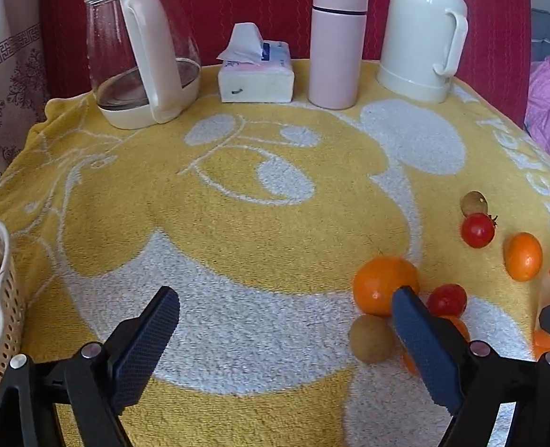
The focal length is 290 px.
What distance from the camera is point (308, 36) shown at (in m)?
0.67

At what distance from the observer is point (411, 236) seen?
21.4 centimetres

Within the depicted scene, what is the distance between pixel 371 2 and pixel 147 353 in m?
0.92

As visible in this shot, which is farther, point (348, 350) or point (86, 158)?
point (86, 158)

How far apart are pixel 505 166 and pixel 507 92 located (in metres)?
0.89

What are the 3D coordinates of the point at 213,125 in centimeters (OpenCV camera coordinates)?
(-7.1, -11.0, 31.3)

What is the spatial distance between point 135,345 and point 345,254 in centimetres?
16.0

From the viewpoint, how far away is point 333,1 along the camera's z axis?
24.0 centimetres

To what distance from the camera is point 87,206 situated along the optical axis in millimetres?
228

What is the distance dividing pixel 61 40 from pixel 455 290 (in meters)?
1.01

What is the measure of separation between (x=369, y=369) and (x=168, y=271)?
148mm

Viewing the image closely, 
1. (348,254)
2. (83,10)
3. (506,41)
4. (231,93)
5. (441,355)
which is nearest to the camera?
(441,355)

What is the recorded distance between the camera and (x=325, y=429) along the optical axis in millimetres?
130

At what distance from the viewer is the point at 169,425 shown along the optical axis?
12.8 cm

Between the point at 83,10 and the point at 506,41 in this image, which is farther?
the point at 506,41

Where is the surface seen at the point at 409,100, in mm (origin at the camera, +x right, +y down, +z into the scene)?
(196, -179, 366)

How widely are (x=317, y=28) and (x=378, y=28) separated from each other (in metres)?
0.58

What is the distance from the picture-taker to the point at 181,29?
29.4 centimetres

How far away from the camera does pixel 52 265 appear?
188 mm

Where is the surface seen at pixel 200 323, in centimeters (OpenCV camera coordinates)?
(-4.7, 6.3, 17.2)

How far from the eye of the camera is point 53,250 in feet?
0.64

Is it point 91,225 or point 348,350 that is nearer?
point 348,350

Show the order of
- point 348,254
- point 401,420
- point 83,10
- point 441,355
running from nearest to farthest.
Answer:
point 441,355 → point 401,420 → point 348,254 → point 83,10
